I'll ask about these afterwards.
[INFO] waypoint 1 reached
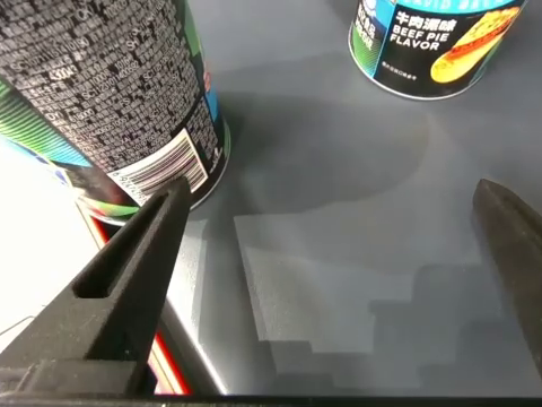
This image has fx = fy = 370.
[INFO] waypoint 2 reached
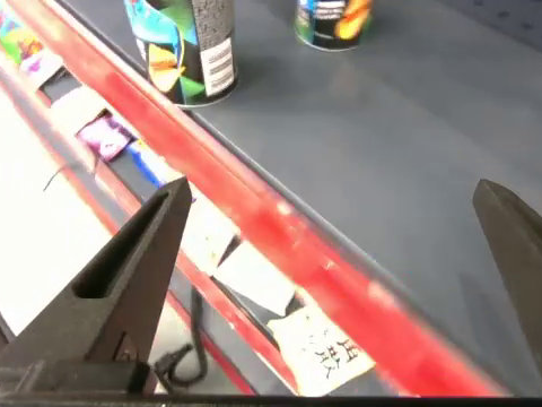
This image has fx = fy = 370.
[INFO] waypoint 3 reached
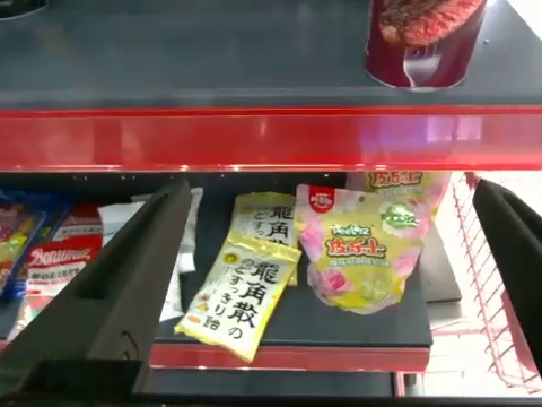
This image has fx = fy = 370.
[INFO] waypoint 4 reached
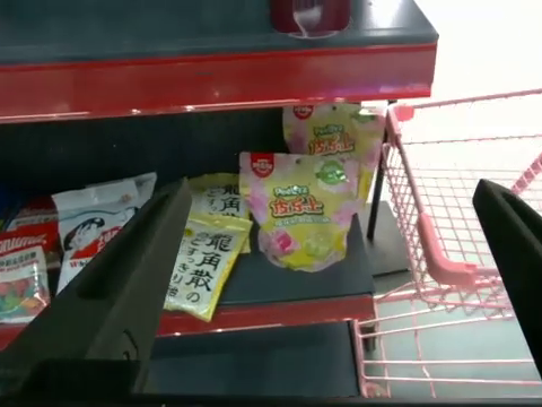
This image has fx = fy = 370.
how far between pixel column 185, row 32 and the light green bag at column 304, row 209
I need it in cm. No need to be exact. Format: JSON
{"estimate_cm": 32}
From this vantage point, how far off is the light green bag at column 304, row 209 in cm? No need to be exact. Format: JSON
{"estimate_cm": 55}
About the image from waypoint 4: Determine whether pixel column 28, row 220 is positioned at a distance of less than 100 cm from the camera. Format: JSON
{"estimate": true}
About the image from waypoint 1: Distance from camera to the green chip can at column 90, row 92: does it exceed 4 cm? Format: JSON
{"estimate": true}
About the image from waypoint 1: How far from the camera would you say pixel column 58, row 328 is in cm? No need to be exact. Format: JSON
{"estimate_cm": 7}
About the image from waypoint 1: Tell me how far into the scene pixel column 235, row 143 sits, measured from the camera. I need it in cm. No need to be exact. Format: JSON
{"estimate_cm": 16}
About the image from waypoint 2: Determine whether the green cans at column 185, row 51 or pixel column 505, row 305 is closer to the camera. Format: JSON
{"estimate": "pixel column 505, row 305"}
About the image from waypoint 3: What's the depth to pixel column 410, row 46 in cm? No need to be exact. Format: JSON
{"estimate_cm": 20}
